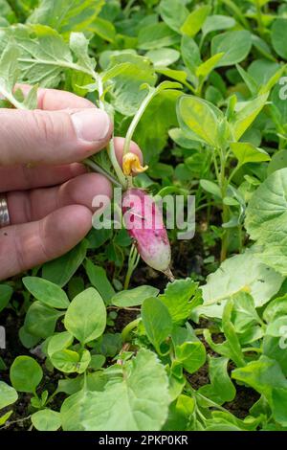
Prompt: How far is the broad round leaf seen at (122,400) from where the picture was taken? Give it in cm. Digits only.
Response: 38.7

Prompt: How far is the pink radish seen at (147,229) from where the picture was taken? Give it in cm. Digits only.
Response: 44.9

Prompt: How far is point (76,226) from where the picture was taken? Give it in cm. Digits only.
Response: 46.4

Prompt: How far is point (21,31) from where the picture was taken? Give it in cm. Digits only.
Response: 50.8

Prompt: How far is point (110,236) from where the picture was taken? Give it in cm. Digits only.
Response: 48.6

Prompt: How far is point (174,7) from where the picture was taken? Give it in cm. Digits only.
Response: 55.7

